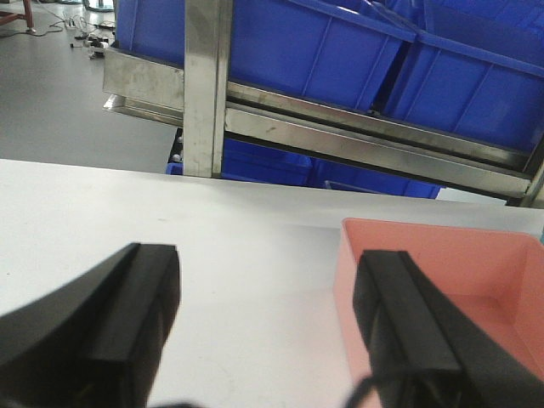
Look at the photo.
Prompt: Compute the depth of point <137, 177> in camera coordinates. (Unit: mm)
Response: 656 millimetres

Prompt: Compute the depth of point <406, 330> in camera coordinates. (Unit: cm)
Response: 8.3 centimetres

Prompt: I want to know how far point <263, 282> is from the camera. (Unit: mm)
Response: 495 millimetres

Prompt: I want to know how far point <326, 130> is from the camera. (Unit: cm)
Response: 68.3 centimetres

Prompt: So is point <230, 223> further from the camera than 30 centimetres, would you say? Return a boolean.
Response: True

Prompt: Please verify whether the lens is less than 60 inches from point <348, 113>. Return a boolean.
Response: True

